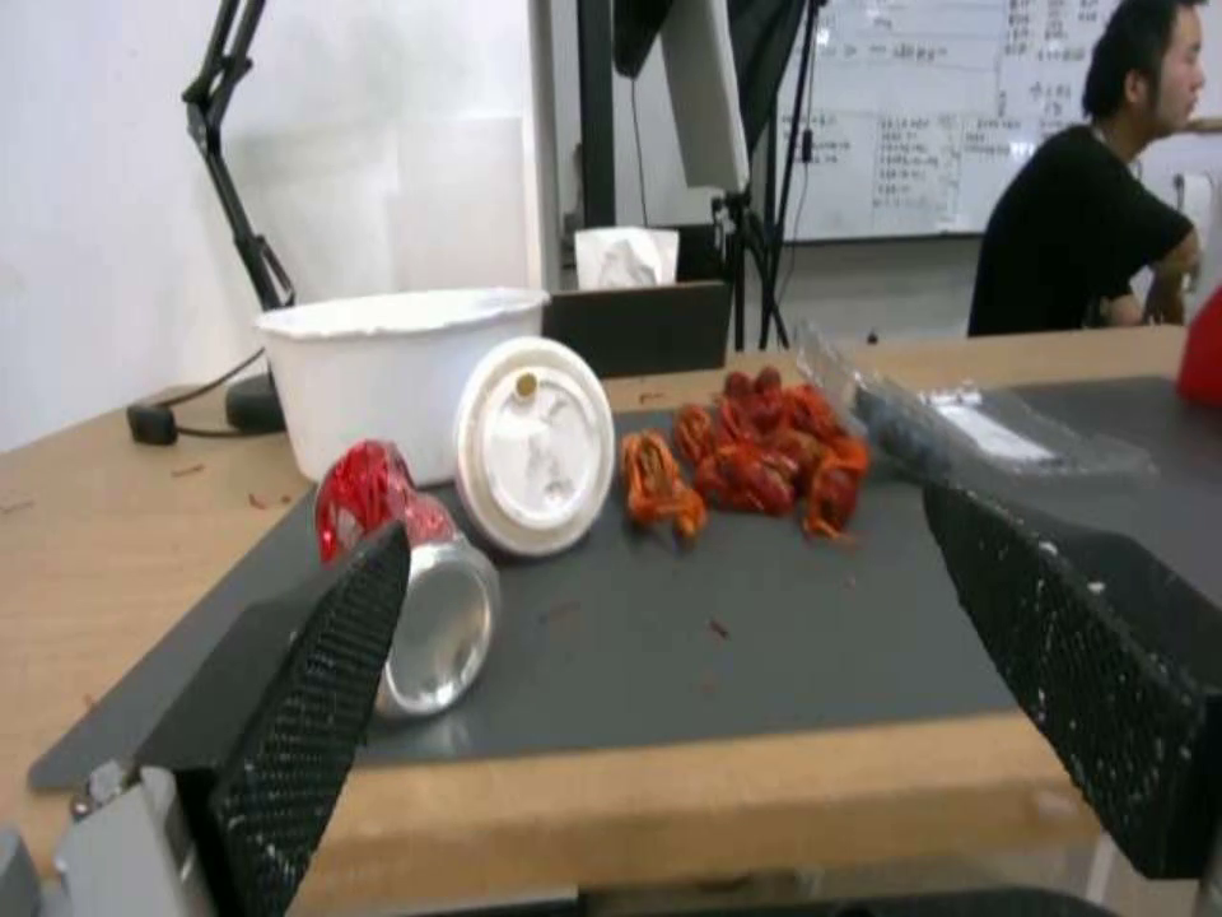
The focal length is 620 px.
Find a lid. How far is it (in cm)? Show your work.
Pixel: (536, 431)
Endpoints: (456, 447), (614, 447)
Size in the image = 614 − 456 = 158 px
True size ≈ 8.6 cm
Depth = focal length × true size / size in the image = 620 × 8.6 / 158 = 33.7 cm
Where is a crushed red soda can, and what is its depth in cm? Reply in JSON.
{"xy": [367, 492], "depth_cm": 29.1}
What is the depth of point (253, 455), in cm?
54.6
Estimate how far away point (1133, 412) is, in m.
0.525
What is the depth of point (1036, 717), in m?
0.091
